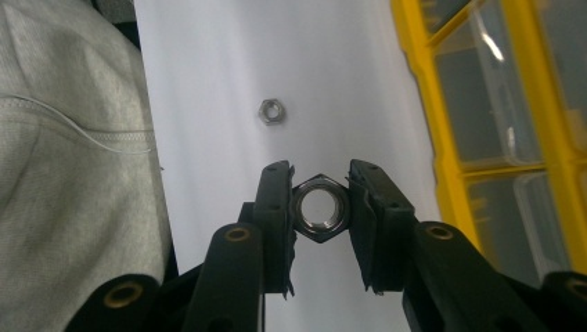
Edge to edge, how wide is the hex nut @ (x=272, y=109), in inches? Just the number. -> 0.9
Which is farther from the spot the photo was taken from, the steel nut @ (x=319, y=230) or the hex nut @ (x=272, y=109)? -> hex nut
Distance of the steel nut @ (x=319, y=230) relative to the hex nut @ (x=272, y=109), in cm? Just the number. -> 19.9
